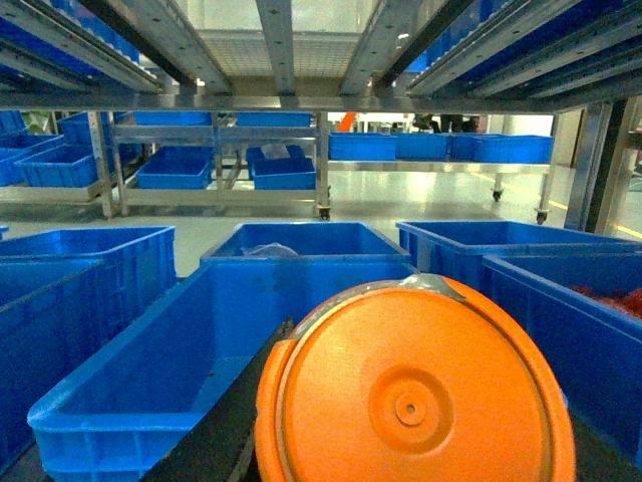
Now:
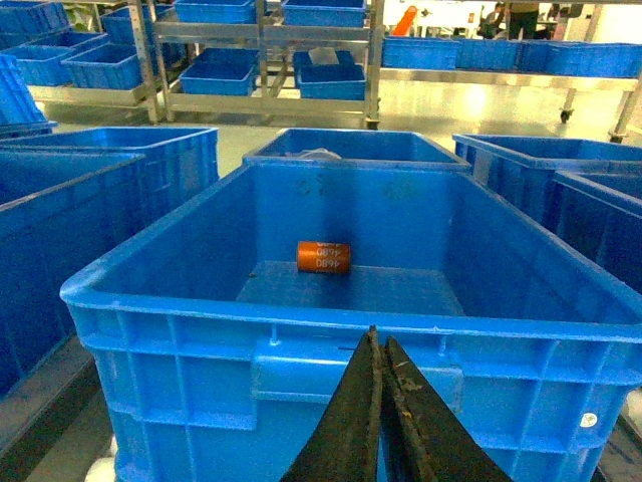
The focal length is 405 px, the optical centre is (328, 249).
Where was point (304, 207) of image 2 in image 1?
[260, 302]
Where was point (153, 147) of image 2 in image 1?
[111, 251]
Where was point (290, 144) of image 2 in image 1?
[246, 239]
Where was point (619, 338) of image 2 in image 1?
hidden
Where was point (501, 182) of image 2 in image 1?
[440, 265]
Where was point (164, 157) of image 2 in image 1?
[121, 260]
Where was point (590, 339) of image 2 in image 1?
hidden
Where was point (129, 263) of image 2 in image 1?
[94, 380]
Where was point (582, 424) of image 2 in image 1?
out of view
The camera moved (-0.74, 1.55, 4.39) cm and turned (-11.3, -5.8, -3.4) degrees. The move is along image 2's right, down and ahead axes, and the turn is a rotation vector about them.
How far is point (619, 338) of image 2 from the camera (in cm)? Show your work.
Match in image 1: hidden, so can't triangulate
Depth ≈ 19.0 cm
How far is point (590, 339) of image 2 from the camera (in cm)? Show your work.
Match in image 1: hidden, so can't triangulate
Depth ≈ 18.9 cm
